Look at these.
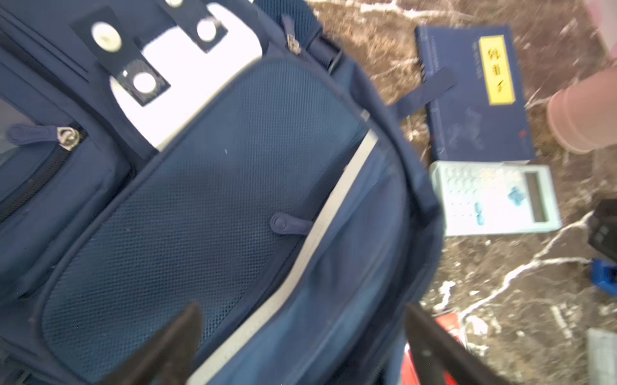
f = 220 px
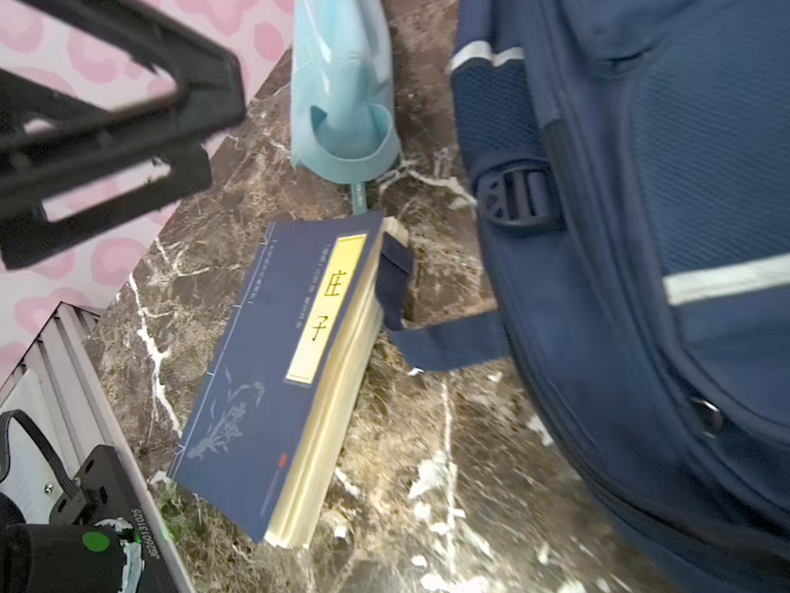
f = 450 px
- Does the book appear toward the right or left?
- left
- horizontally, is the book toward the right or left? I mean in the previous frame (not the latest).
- right
